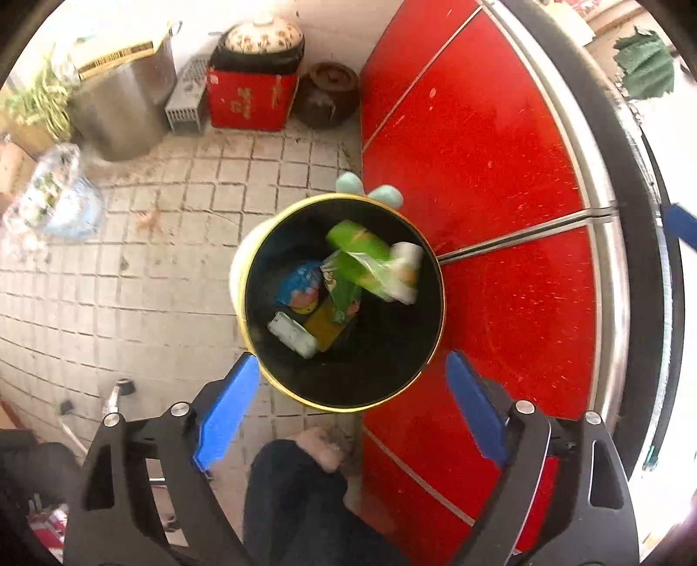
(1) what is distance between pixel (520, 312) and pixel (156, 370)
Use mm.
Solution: 948
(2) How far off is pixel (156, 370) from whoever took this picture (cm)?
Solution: 66.2
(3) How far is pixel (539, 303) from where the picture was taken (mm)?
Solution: 280
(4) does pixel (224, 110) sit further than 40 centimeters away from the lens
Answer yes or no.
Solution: Yes.
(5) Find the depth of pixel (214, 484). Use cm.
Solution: 65.8
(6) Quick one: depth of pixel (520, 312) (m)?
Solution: 0.311
